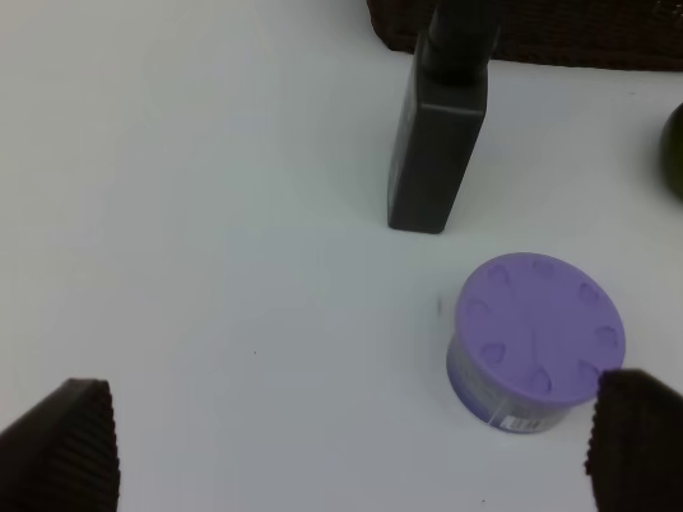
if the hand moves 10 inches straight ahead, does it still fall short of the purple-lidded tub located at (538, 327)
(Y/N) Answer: N.
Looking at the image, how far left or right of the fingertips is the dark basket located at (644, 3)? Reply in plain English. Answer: 7.3 inches to the right to line up with the dark basket.
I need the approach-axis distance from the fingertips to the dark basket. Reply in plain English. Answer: About 14.9 inches.
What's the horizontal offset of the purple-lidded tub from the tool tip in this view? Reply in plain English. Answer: Approximately 3.6 inches to the right.
